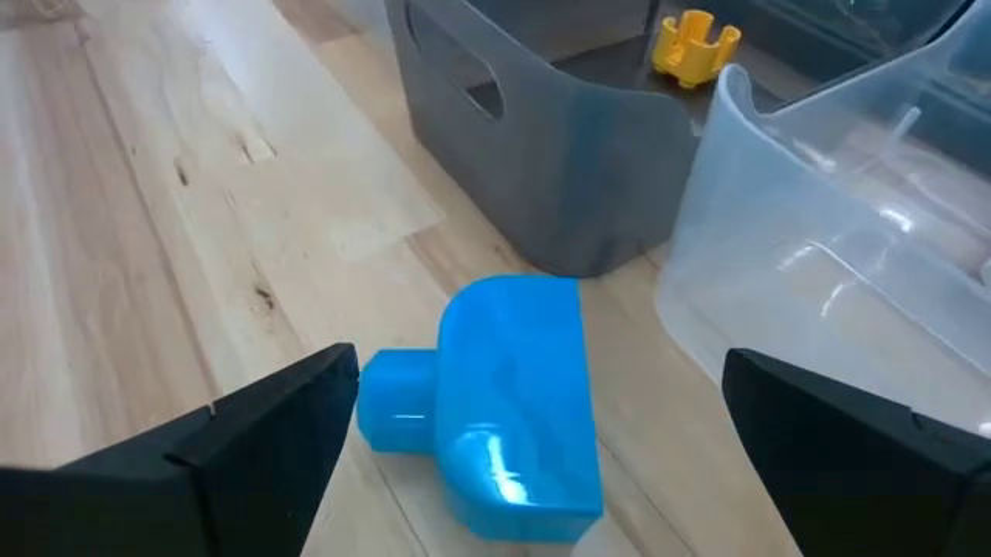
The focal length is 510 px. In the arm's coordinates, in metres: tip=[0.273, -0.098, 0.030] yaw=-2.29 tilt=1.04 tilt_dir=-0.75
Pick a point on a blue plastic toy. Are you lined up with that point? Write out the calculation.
Blue plastic toy: at (480, 403)
Going straight down, the gripper lands at: (536, 397)
Gap right in the picture ≈ -0.013 m
Gap up in the picture ≈ -0.002 m
Picture right, in the arm's axes = (cos(yaw), sin(yaw)) = (cos(-2.29), sin(-2.29)) = (-0.659, -0.752)
Picture up, in the arm's axes = (-sin(yaw), cos(yaw)) = (0.752, -0.659)
Move = gap right * picture right + gap up * picture up = -0.013 * (-0.659, -0.752) + (-0.002) * (0.752, -0.659) = (0.007, 0.011) m
Goal = tip + move = (0.273, -0.098) + (0.007, 0.011) = (0.280, -0.087) m
Length of the move = sqrt(0.007^2 + 0.011^2) = 0.013 m
Lined up (within 0.02 m)? 0.013 < 0.02, so yes
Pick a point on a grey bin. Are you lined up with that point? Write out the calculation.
Grey bin: at (555, 129)
Going straight down, the gripper lands at: (536, 397)
Gap right in the picture ≈ 0.005 m
Gap up in the picture ≈ 0.059 m
Picture right, in the arm's axes = (cos(yaw), sin(yaw)) = (cos(-2.29), sin(-2.29)) = (-0.659, -0.752)
Picture up, in the arm's axes = (-sin(yaw), cos(yaw)) = (0.752, -0.659)
Move = gap right * picture right + gap up * picture up = 0.005 * (-0.659, -0.752) + 0.059 * (0.752, -0.659) = (0.041, -0.043) m
Goal = tip + move = (0.273, -0.098) + (0.041, -0.043) = (0.314, -0.141) m
Length of the move = sqrt(0.041^2 + (-0.043)^2) = 0.059 m
Lined up (within 0.02 m)? 0.059 >= 0.02, so no
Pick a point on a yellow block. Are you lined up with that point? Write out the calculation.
Yellow block: at (686, 56)
Going straight down, the gripper lands at: (536, 397)
Gap right in the picture ≈ 0.086 m
Gap up in the picture ≈ 0.189 m
Picture right, in the arm's axes = (cos(yaw), sin(yaw)) = (cos(-2.29), sin(-2.29)) = (-0.659, -0.752)
Picture up, in the arm's axes = (-sin(yaw), cos(yaw)) = (0.752, -0.659)
Move = gap right * picture right + gap up * picture up = 0.086 * (-0.659, -0.752) + 0.189 * (0.752, -0.659) = (0.085, -0.189) m
Goal = tip + move = (0.273, -0.098) + (0.085, -0.189) = (0.358, -0.287) m
Length of the move = sqrt(0.085^2 + (-0.189)^2) = 0.207 m
Lined up (within 0.02 m)? 0.207 >= 0.02, so no
